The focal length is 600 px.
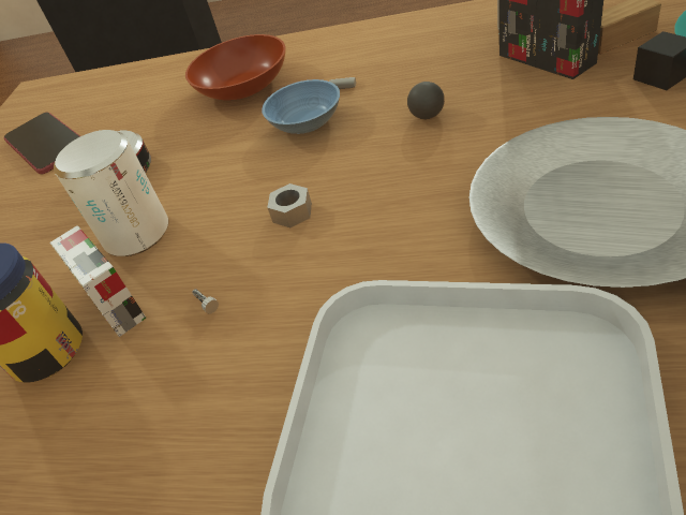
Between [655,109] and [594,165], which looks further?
[655,109]

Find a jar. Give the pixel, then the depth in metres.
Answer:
[10,311], 0.452 metres

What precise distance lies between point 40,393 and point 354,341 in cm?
27.4

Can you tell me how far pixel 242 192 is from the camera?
2.115 ft

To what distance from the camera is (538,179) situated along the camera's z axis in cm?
56.3

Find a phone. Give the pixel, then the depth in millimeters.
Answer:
(41,141), 806 millimeters

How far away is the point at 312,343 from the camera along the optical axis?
45.0cm

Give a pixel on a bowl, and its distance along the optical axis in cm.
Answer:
(301, 105), 73.3 cm

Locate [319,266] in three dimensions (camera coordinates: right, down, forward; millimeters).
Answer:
(-21, 8, 543)

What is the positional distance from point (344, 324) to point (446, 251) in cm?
11.3

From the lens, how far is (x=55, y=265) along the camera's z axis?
2.031 ft

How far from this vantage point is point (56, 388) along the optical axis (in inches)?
19.67

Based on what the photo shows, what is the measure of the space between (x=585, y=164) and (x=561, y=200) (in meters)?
0.053

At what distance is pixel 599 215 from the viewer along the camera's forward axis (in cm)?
51.8

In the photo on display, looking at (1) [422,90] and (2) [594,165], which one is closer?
(2) [594,165]

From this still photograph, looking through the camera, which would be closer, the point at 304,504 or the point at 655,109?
the point at 304,504

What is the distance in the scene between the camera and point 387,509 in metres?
0.378

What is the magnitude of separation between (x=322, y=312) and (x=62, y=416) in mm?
230

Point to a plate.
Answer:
[611, 201]

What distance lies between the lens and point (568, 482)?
14.62 inches

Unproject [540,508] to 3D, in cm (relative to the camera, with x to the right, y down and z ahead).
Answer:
(11.6, 14.7, 36.4)
